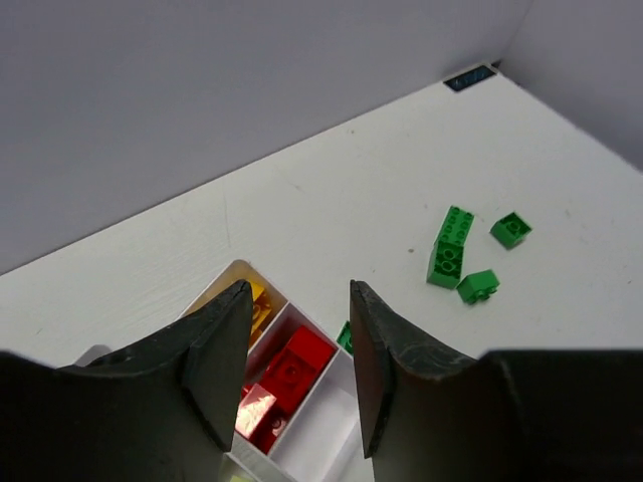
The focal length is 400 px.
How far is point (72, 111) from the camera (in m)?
0.334
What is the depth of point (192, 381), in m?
0.077
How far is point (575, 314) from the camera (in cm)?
44.2
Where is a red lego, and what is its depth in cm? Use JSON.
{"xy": [293, 371], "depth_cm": 30.2}
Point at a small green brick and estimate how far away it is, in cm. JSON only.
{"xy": [509, 230], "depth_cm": 47.2}
